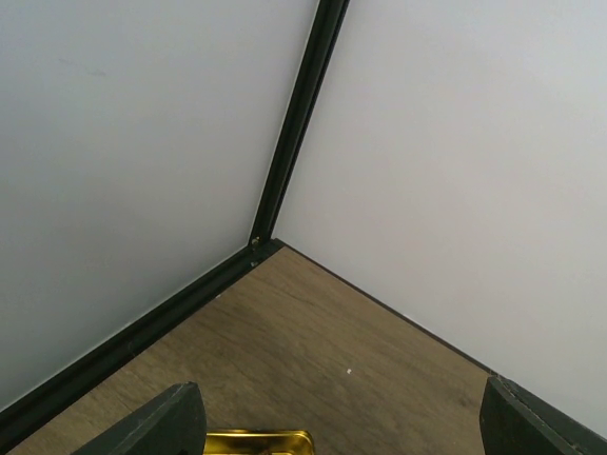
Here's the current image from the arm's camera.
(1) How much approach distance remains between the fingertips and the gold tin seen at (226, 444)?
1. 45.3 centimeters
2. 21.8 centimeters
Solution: 2. 21.8 centimeters
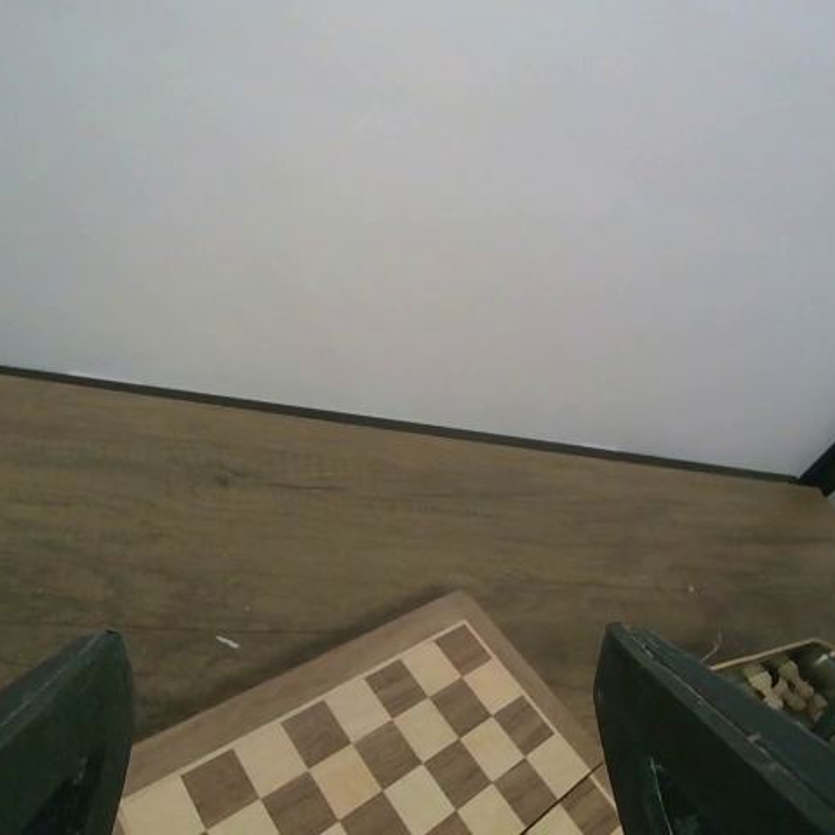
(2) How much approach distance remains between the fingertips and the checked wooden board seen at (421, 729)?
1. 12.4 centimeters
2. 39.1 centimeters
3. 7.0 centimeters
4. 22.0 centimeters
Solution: 4. 22.0 centimeters
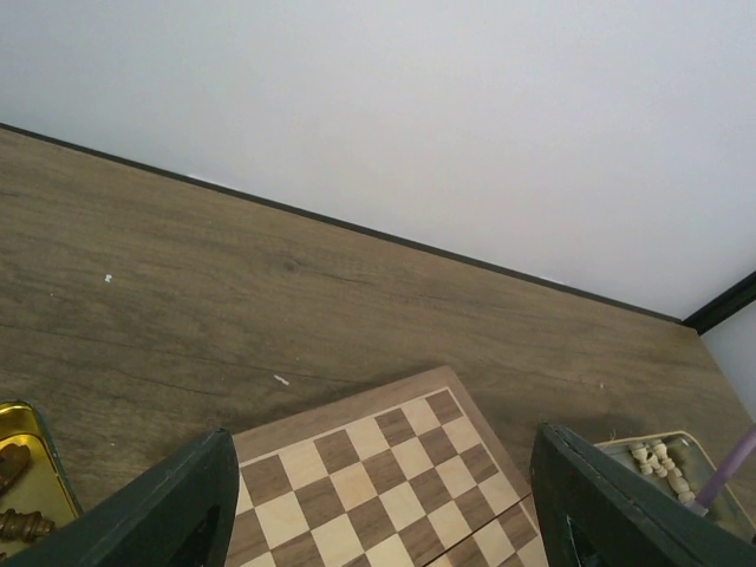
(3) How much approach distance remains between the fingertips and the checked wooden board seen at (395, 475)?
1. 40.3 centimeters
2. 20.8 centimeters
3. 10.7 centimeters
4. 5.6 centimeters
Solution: 2. 20.8 centimeters
